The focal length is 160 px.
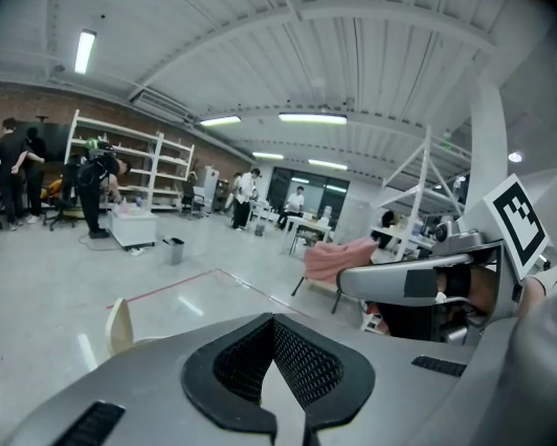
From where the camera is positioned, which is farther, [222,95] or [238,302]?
[222,95]

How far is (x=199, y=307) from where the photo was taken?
1.08 metres

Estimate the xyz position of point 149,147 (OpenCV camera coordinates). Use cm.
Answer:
(-316.9, -196.9, 307.4)

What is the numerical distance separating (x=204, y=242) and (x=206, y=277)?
3.612 ft

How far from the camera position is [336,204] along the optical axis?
558.1cm

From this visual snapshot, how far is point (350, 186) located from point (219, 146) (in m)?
4.89

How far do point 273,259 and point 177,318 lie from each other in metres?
1.86

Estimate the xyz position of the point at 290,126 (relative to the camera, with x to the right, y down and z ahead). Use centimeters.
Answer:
(30.7, -233.7, 354.1)

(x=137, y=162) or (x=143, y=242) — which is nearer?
(x=143, y=242)

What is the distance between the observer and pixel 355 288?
0.12m

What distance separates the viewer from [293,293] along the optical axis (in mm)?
1670

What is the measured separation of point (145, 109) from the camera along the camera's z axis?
2.64 meters

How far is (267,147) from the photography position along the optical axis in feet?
17.06

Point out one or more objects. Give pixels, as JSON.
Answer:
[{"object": "raised lid", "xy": [118, 326]}]

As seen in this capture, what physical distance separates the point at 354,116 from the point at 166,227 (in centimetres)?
386.5

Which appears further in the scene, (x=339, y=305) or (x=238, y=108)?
(x=238, y=108)

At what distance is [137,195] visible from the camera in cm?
298.2

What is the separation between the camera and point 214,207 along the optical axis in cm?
547.6
